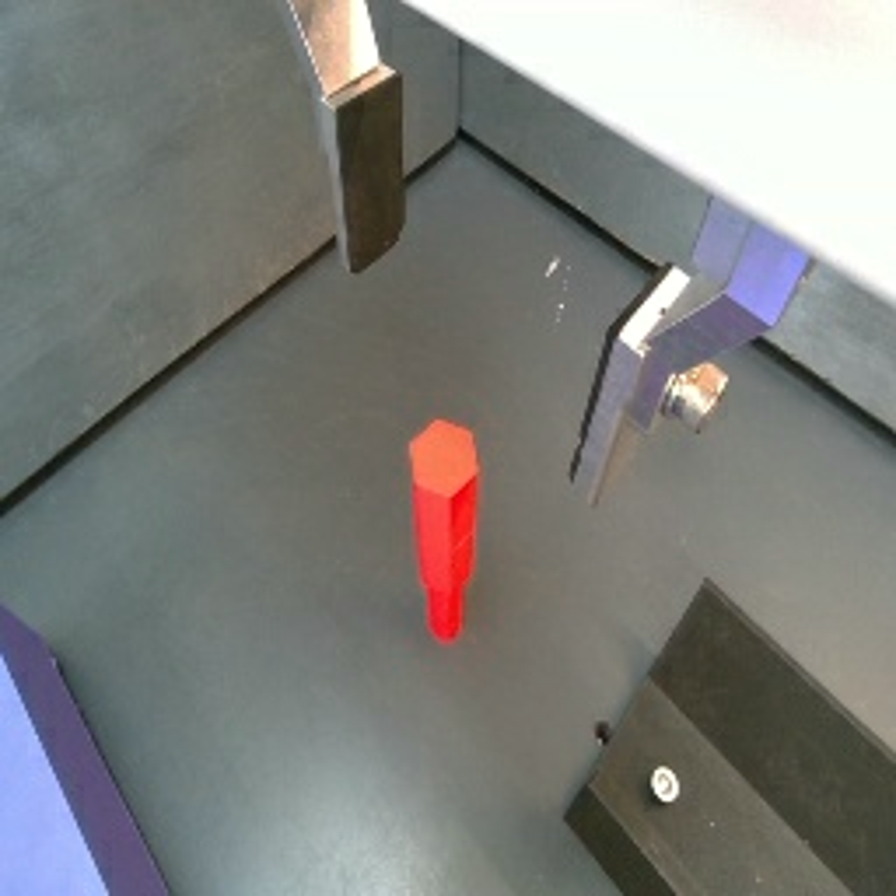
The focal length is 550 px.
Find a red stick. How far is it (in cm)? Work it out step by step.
Position in the image: (442, 456)
Edges: (418, 530), (474, 530)
Apparent size = 474 - 418 = 56 px
True size ≈ 1.9 cm
Depth = focal length * true size / apparent size = 550 * 1.9 / 56 = 18.7 cm
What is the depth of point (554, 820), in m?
0.215
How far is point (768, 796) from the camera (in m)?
0.210
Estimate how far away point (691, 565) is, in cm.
26.3
